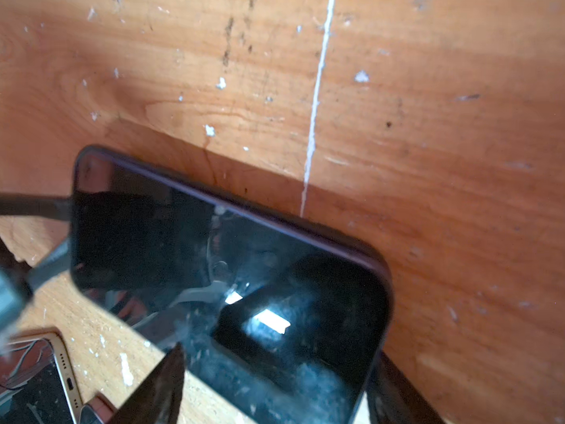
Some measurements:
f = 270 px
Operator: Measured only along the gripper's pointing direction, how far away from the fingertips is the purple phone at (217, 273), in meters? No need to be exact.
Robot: 0.02m
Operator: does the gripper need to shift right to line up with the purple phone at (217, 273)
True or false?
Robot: false
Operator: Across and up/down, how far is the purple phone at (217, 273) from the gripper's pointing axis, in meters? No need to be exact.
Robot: left by 0.02m, up by 0.02m
